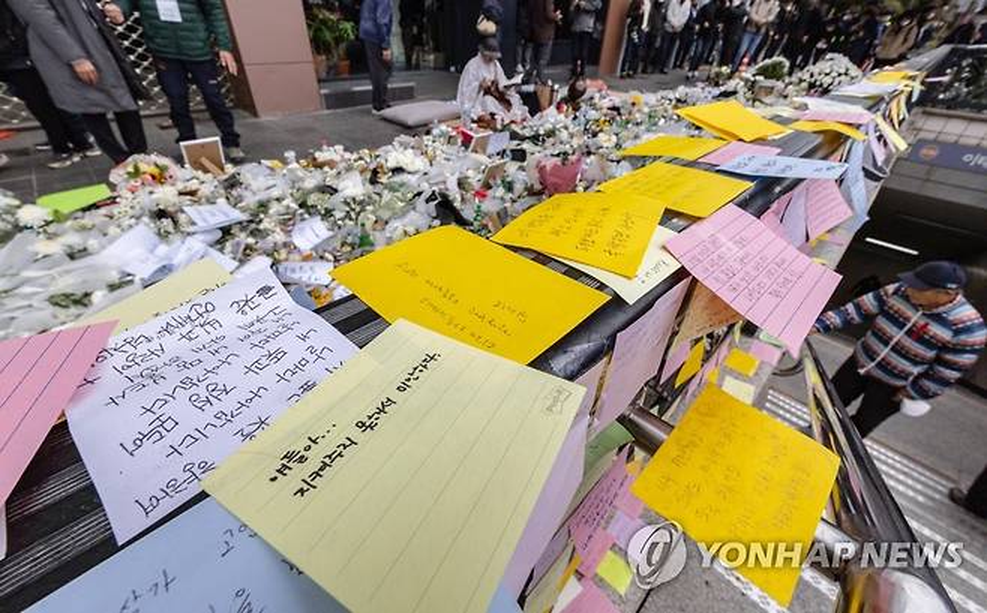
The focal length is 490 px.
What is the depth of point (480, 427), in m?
0.15
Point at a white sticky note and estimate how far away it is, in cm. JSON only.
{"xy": [195, 394], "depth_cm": 15.6}
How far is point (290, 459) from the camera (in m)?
0.14
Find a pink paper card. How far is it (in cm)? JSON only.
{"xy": [756, 273], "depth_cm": 23.8}
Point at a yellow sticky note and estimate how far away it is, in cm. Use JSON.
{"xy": [470, 293], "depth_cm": 20.0}
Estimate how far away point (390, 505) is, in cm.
13.0
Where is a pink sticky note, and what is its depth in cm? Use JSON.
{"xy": [638, 355], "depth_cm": 23.4}
